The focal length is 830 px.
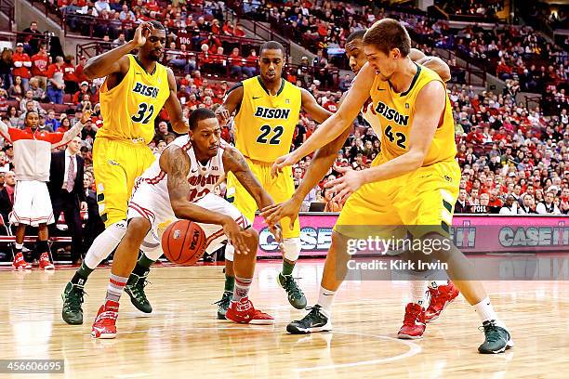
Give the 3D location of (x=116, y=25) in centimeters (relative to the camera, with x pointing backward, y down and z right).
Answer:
(-1966, -389, -398)

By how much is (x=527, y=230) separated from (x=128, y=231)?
13153 mm

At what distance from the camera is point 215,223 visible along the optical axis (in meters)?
5.33

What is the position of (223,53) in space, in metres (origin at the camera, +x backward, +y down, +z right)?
(-21.70, -3.57, -1.60)

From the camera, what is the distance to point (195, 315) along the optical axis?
22.8ft

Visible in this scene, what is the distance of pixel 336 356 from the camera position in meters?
4.87

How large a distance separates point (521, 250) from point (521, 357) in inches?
513

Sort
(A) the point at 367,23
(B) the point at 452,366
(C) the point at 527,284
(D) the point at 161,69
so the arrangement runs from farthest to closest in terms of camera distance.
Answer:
(A) the point at 367,23, (C) the point at 527,284, (D) the point at 161,69, (B) the point at 452,366

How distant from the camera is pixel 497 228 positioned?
1681 centimetres

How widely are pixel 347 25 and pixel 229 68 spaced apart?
913 cm

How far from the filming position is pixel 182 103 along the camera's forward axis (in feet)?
56.5

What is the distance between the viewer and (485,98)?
27406 millimetres

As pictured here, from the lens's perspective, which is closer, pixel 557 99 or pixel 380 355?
pixel 380 355

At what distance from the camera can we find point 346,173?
15.1ft

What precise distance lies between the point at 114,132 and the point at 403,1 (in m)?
31.3

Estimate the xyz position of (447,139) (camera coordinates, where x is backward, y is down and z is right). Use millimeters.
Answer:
(-5547, -333, 1092)

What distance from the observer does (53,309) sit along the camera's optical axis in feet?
23.5

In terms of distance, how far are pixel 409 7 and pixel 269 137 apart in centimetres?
2750

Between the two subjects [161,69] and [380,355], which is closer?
[380,355]

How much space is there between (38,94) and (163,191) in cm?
1054

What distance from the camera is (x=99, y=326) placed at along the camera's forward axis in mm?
5500

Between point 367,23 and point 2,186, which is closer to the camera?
point 2,186

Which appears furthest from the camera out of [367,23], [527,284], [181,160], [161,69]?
[367,23]
